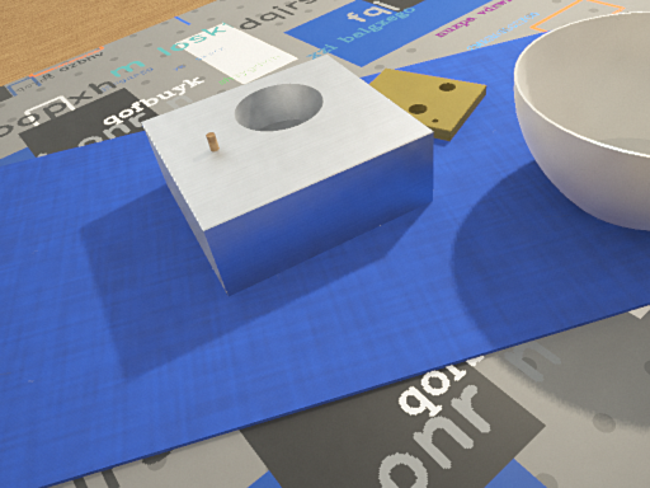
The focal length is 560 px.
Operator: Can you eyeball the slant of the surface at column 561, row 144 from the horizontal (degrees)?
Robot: 83 degrees
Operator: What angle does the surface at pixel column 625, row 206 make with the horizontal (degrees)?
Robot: 62 degrees
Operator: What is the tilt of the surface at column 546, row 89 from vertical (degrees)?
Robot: 24 degrees
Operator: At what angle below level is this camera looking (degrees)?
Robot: 43 degrees
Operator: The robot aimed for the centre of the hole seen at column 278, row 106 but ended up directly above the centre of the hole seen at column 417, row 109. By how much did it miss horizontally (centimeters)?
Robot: 10 cm
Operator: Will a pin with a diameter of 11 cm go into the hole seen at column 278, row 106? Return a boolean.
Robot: False
